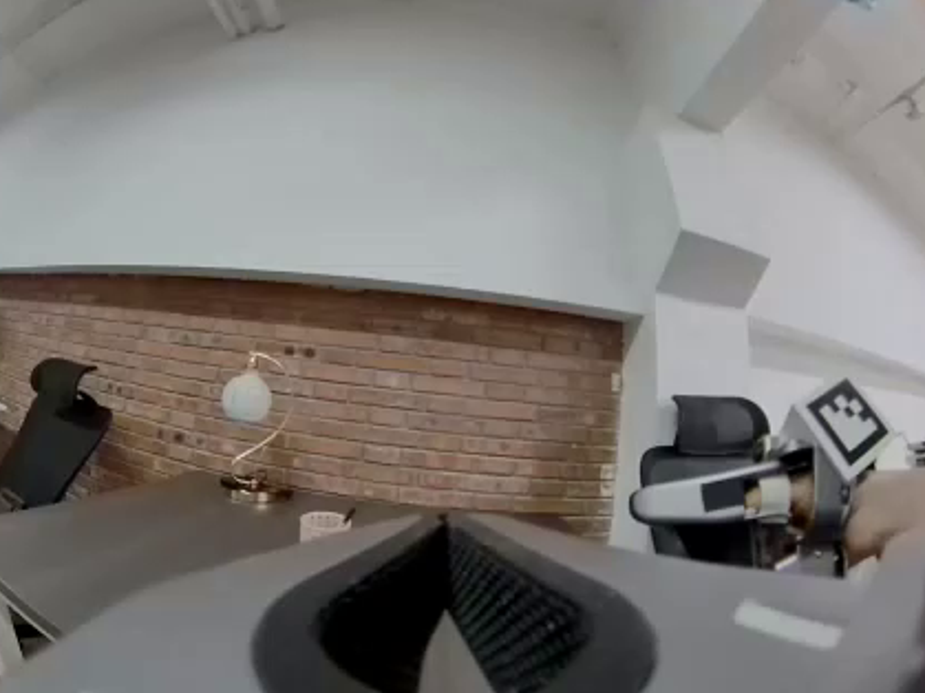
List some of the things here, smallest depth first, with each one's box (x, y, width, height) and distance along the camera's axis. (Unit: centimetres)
1. white cup: [300, 512, 51, 31], 53.4 cm
2. black office chair: [640, 395, 130, 172], 70.2 cm
3. gold table lamp: [221, 351, 73, 154], 79.8 cm

